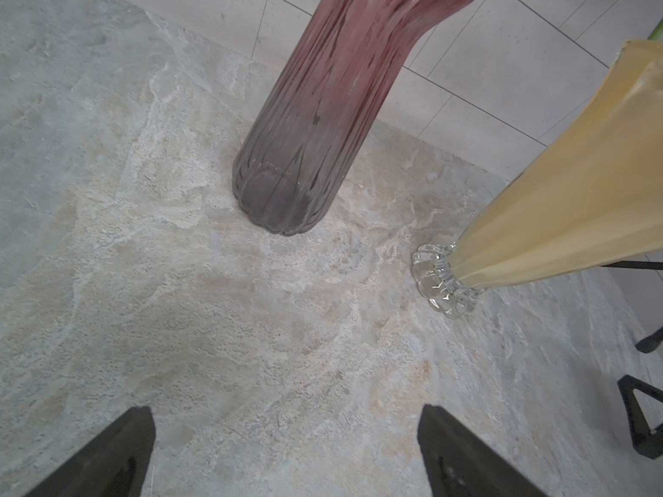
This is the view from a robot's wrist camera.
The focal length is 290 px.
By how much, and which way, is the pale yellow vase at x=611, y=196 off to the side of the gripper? Right: 21.2 cm
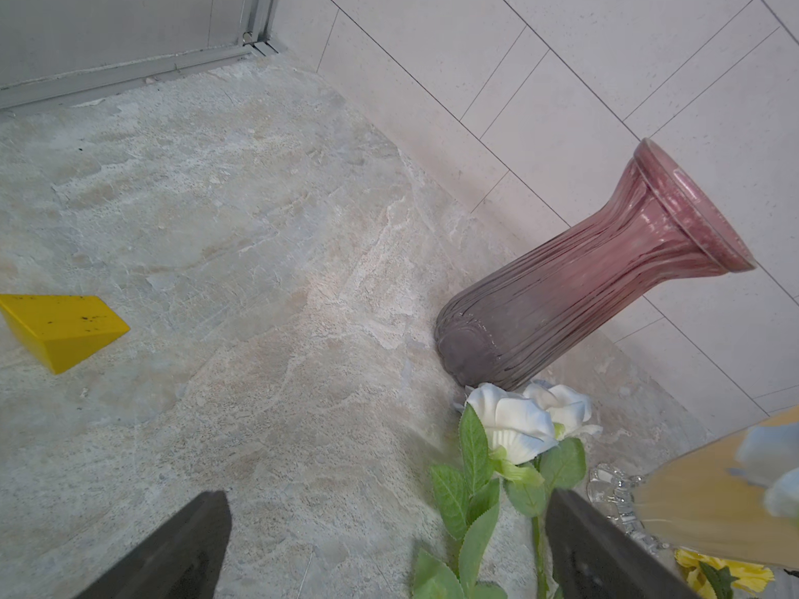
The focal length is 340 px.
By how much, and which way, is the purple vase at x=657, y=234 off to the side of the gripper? Right: 15.7 cm
